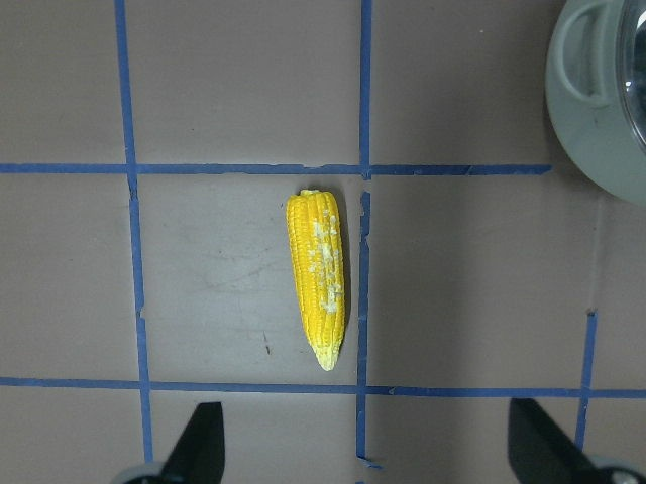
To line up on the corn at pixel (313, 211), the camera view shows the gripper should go up.
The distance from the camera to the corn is 45.0 cm.
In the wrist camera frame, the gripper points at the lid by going up.
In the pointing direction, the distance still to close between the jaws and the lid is 19.0 cm.
